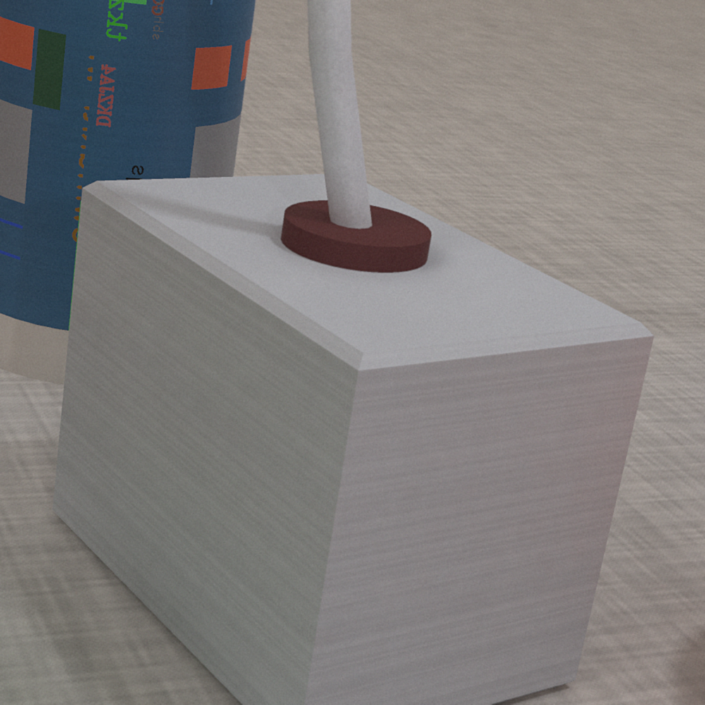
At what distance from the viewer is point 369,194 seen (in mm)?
345

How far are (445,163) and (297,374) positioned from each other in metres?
0.455

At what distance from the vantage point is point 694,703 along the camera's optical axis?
319mm

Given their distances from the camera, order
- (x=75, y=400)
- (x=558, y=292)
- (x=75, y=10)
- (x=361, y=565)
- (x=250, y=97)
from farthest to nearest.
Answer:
(x=250, y=97) > (x=75, y=10) > (x=75, y=400) > (x=558, y=292) > (x=361, y=565)

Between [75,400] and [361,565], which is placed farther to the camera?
[75,400]

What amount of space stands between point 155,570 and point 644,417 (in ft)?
0.626

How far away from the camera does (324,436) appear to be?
262 mm

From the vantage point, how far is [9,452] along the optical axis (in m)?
0.378

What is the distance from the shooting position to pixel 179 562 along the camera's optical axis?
30.6 centimetres

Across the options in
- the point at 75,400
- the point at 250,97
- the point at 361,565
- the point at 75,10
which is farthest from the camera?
the point at 250,97

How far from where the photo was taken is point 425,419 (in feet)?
0.871

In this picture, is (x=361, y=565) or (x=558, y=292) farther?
(x=558, y=292)

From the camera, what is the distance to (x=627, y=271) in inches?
23.44

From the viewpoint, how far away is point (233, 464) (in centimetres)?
28.6

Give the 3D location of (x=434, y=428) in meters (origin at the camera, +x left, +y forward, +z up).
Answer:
(-0.014, 0.267, -0.013)

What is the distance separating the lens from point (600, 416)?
29.1cm

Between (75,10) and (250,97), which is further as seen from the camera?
(250,97)

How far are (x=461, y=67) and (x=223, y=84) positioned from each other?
54.6cm

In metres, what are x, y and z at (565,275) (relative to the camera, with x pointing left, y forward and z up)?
(-0.076, 0.579, 0.028)

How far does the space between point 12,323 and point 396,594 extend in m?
0.176

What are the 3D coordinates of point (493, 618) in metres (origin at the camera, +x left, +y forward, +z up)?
(-0.026, 0.295, -0.048)
